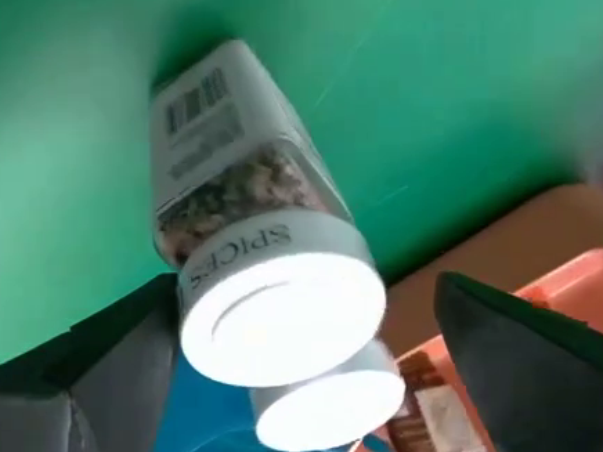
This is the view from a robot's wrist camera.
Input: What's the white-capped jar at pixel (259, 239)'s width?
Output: around 43mm
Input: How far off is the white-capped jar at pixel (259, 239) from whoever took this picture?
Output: around 89mm
